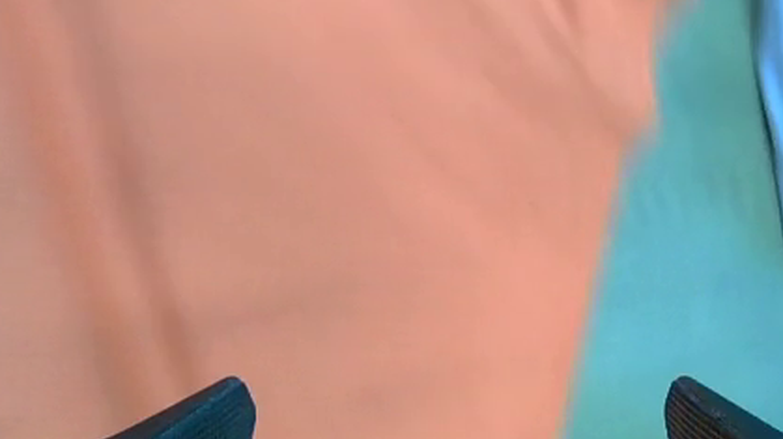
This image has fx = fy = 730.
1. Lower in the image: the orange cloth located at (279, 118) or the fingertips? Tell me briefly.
The fingertips are lower in the image.
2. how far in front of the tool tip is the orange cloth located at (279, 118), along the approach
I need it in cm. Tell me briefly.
Looks like 17.2 centimetres.
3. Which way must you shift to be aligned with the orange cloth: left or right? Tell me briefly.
Easy: left.
